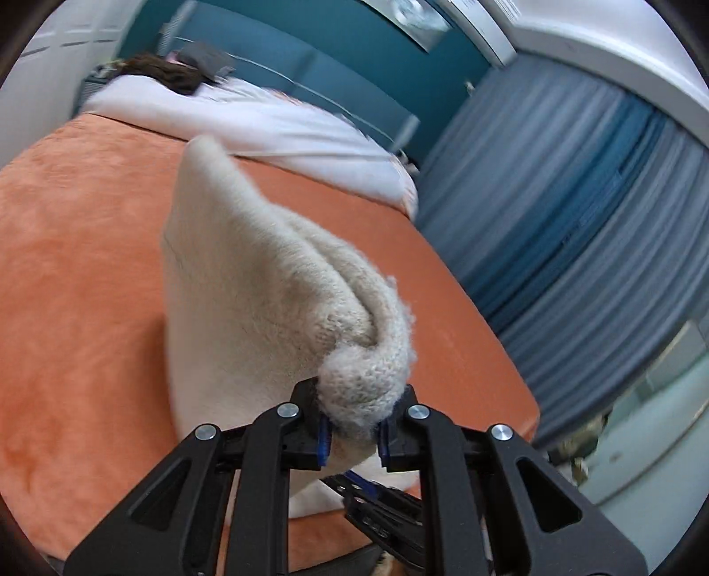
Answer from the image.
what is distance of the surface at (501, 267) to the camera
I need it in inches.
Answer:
I'd say 58.0 in.
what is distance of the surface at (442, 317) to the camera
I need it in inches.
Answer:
I'd say 32.5 in.
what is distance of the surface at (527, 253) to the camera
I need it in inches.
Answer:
I'd say 53.0 in.
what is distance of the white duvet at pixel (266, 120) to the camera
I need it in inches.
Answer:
I'd say 32.5 in.
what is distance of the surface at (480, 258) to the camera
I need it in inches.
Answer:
I'd say 63.0 in.
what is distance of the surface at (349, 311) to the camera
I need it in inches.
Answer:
I'd say 3.5 in.
